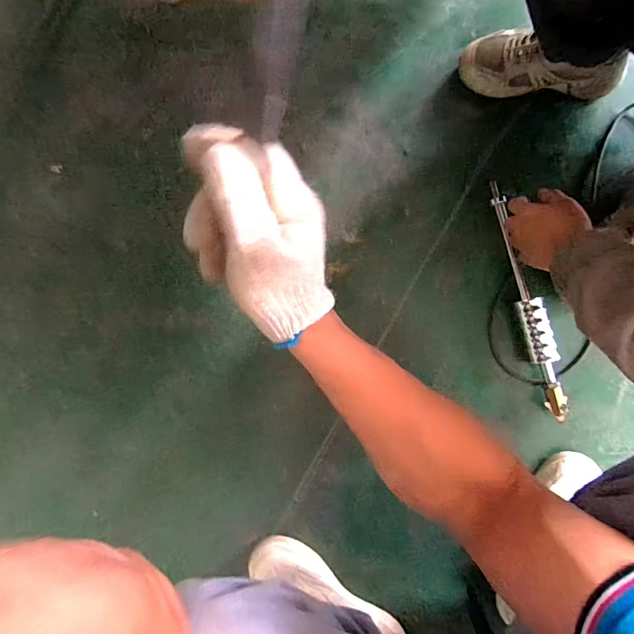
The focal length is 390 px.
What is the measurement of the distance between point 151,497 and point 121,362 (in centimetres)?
24.4

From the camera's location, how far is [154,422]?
29.38 inches

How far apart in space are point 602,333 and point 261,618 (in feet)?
1.172

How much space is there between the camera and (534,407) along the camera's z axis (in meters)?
0.608

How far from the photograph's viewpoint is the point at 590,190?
606mm

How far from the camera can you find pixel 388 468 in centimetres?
31.3

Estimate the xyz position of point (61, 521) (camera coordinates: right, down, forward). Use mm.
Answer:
(-457, 364, 769)

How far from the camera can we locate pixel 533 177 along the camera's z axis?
632 millimetres

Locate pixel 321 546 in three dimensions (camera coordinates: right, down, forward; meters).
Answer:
(0.011, 0.366, 0.660)

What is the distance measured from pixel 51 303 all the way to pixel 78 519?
15.75 inches

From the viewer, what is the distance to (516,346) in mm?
621

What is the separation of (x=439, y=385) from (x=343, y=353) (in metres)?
0.425

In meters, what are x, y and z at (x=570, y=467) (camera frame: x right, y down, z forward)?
(0.369, 0.215, 0.556)

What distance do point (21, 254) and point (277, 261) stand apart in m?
0.822

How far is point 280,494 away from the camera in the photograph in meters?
0.676

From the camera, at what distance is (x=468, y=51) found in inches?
23.88

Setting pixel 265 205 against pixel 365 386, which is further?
pixel 365 386

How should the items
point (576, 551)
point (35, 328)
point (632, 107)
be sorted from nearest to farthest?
point (576, 551) < point (632, 107) < point (35, 328)

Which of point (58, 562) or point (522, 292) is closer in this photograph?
point (58, 562)

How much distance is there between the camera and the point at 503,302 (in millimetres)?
624

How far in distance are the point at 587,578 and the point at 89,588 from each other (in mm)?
271

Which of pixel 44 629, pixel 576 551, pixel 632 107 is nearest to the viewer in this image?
pixel 44 629

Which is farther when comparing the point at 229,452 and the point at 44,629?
the point at 229,452
